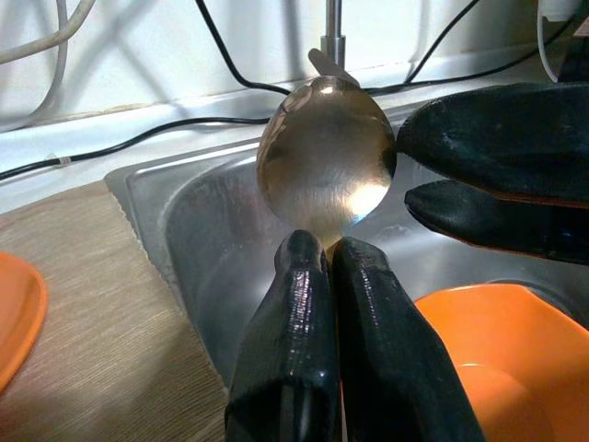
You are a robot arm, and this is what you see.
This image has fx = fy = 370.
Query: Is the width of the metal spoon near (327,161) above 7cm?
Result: No
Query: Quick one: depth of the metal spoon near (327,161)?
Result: Roughly 115mm.
